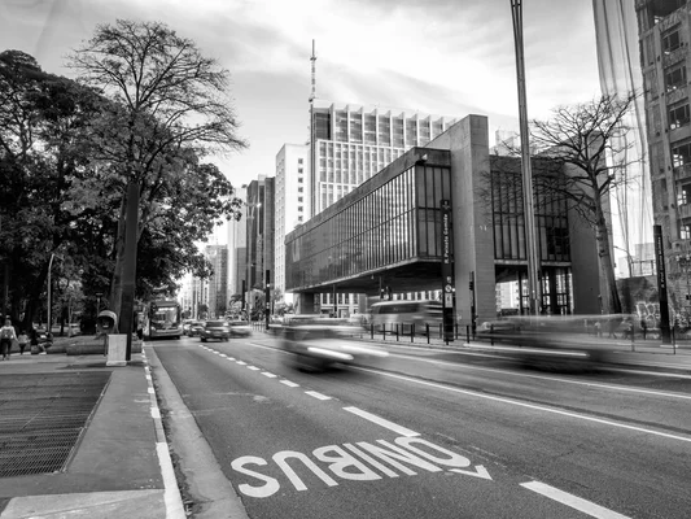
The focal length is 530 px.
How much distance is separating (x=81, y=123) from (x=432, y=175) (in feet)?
99.3

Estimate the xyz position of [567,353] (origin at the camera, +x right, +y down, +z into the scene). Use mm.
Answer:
(5684, 2412, 13623)

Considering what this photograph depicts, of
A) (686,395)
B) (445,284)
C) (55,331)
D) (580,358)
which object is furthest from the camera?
(55,331)

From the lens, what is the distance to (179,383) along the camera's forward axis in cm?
1320

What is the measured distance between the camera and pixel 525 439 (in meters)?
6.65

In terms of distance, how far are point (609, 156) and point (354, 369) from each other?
26.8m

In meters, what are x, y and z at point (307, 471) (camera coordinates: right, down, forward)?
(-0.39, 2.17, 5.36)

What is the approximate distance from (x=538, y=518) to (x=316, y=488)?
6.26 feet

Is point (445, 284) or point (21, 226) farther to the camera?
point (445, 284)

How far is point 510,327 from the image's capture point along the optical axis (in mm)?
15730

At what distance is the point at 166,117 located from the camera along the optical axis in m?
23.6

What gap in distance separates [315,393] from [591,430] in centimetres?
523

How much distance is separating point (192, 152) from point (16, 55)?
45.6 ft

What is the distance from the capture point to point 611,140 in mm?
32488

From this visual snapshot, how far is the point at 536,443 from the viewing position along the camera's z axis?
21.1ft

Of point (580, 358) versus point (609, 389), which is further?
point (580, 358)

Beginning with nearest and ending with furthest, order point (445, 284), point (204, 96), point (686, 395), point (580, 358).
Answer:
point (686, 395)
point (580, 358)
point (204, 96)
point (445, 284)

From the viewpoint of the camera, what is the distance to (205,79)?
23.0 meters

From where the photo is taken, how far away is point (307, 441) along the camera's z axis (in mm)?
6635

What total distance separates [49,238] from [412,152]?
31117 mm

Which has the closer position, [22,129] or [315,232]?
[22,129]

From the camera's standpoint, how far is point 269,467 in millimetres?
5556

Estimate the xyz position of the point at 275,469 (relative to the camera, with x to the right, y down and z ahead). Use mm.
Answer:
(-736, 2196, 5496)
